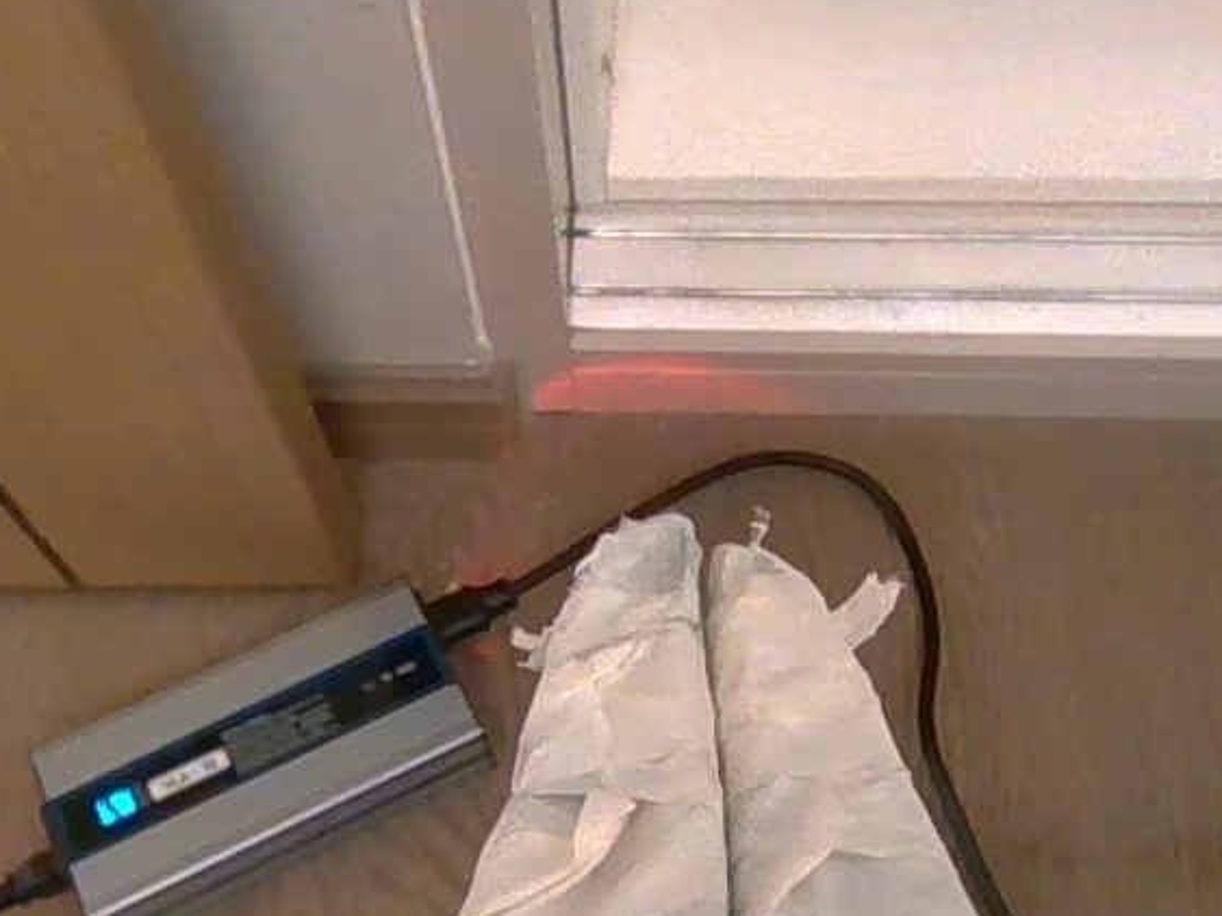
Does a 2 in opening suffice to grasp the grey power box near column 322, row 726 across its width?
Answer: No
